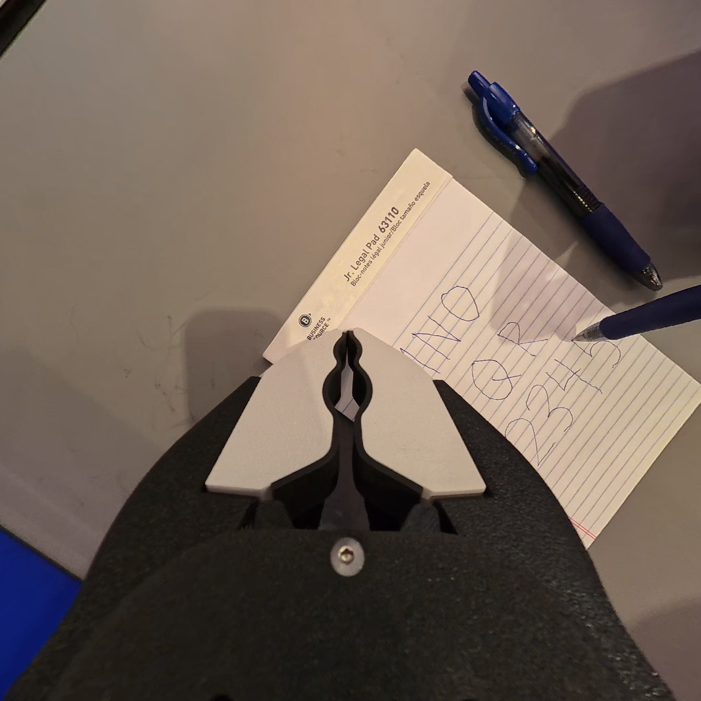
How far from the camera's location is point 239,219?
144mm

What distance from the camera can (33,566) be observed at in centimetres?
14.1

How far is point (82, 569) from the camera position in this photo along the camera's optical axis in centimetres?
14.9

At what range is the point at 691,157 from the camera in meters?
0.15

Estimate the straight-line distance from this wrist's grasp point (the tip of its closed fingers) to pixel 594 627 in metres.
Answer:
0.12

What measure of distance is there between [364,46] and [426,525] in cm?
20.1

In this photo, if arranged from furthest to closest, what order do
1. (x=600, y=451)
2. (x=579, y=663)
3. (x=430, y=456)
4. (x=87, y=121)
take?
(x=600, y=451), (x=87, y=121), (x=430, y=456), (x=579, y=663)

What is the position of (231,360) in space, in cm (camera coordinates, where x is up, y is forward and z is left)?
(-0.5, 14.8, 6.0)

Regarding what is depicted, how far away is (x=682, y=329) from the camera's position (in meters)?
0.16

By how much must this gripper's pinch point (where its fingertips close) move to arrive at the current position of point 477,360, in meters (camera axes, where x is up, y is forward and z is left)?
(-0.013, 0.010, -0.067)

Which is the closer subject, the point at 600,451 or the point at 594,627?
the point at 594,627

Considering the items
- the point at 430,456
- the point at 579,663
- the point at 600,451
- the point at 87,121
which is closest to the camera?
the point at 579,663

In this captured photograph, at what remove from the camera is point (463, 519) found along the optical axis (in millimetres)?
59

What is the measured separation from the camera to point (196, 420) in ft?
0.49

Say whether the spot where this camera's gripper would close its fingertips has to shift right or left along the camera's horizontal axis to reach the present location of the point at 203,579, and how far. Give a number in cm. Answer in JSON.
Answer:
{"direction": "left", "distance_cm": 2.2}

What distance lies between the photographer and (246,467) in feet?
0.22

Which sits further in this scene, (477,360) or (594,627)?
(477,360)

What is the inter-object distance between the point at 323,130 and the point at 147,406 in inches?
6.38

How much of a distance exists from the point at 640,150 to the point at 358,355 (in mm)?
188

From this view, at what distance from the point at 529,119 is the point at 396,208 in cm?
8.3

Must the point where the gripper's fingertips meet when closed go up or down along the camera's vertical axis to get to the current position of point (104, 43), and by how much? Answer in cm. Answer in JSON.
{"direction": "up", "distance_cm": 13.4}

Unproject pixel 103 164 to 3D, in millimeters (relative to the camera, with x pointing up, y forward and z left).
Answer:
(88, 139, 117)

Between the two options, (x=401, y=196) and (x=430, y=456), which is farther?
(x=401, y=196)

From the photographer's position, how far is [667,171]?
0.509 ft

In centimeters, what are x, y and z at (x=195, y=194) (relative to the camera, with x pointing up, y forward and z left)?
(7.5, 14.2, 7.5)

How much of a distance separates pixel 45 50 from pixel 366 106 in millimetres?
149

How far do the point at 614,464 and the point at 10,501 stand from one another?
31.4 centimetres
